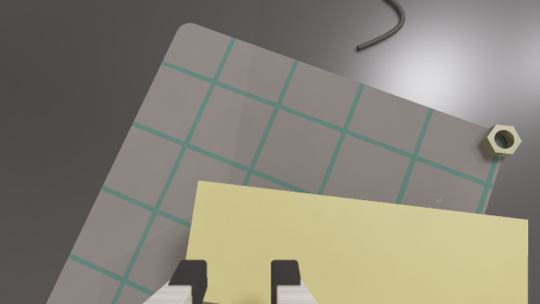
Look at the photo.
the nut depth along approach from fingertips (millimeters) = 105
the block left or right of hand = right
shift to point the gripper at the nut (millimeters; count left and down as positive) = (-146, -33)
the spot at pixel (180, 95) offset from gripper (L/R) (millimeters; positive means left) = 45
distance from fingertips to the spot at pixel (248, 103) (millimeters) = 137
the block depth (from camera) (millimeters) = 163
